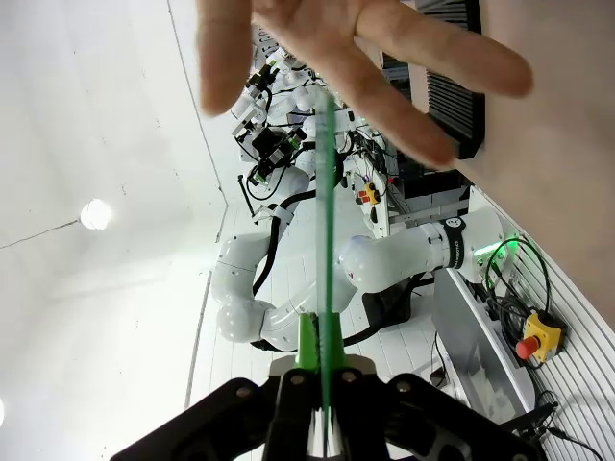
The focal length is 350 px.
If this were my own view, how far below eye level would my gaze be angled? 0 degrees
